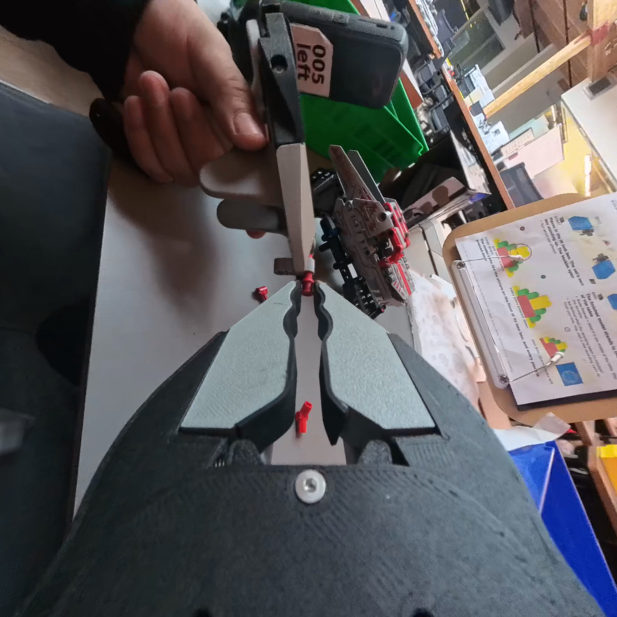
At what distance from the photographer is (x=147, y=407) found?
0.069 metres

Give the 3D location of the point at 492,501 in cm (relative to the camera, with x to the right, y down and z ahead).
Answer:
(3.6, 3.8, 5.1)

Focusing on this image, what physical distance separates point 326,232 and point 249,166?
14.5 centimetres

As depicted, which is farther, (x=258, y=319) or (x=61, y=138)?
(x=61, y=138)

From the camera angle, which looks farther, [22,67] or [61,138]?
[22,67]

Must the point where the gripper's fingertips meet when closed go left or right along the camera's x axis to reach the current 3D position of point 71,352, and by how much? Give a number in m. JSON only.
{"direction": "left", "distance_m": 0.153}

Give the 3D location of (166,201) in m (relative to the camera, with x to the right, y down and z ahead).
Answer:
(-0.105, -0.079, 0.192)

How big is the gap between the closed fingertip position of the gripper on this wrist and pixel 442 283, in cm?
46.9

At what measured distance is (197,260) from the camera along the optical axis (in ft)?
0.635

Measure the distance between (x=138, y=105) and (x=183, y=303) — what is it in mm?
118

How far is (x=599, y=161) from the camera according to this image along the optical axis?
466.0cm

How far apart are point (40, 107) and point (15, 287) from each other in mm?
179

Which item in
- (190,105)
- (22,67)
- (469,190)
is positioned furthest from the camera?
(22,67)

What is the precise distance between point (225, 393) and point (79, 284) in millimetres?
222

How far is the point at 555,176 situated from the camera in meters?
4.355

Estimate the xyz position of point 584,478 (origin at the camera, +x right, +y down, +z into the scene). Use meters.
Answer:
(1.345, 0.829, 1.264)

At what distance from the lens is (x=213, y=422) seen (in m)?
0.065

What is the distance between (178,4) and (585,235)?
572mm

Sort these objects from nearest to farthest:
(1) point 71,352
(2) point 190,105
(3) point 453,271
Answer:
(2) point 190,105, (1) point 71,352, (3) point 453,271

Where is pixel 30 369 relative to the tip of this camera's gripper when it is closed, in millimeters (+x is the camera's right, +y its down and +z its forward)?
(-190, 55, 24)

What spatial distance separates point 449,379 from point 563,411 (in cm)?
16.4

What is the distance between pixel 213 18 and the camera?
31.0cm

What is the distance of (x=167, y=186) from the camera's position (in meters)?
0.196

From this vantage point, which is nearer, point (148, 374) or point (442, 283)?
point (148, 374)

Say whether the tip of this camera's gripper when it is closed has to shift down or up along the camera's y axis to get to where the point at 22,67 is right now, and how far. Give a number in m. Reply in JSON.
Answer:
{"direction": "up", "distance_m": 0.747}

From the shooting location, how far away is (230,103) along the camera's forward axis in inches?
5.40

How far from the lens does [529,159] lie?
11.477 feet
